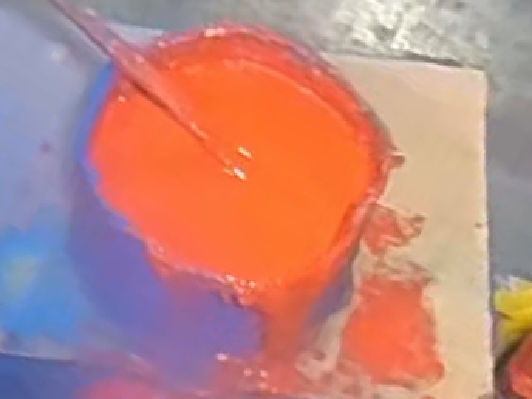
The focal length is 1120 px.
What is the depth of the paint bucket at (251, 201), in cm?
63.5
